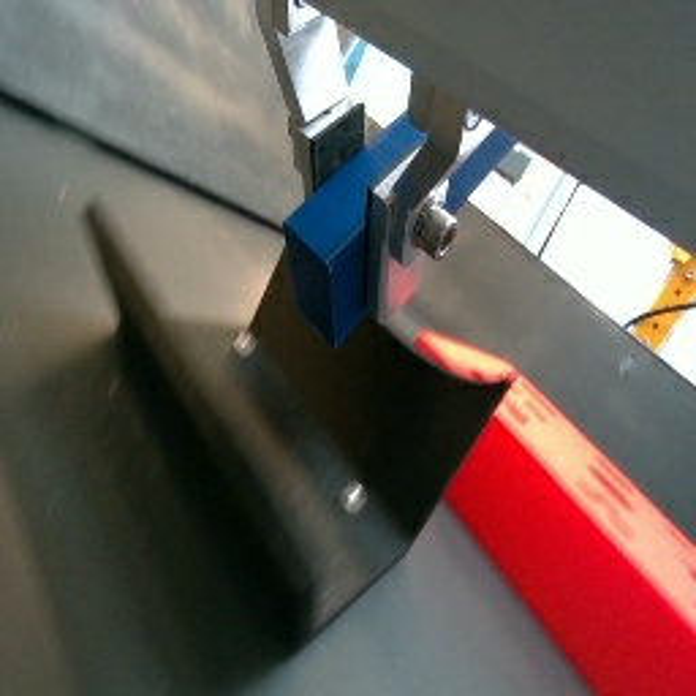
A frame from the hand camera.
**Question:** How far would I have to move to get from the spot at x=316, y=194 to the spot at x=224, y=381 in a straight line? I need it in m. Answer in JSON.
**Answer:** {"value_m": 0.079}

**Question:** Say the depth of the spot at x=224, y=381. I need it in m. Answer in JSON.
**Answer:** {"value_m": 0.179}

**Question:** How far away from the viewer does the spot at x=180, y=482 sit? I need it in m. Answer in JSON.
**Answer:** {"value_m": 0.138}

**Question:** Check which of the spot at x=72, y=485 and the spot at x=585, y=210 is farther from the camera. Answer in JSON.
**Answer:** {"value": "spot at x=585, y=210"}

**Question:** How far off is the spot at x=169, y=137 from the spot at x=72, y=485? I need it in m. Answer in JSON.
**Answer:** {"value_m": 0.286}

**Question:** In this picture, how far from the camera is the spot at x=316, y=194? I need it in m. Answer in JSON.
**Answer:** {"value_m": 0.130}

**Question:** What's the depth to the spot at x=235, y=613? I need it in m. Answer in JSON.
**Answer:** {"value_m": 0.118}

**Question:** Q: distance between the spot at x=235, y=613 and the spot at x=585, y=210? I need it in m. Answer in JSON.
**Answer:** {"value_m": 1.867}

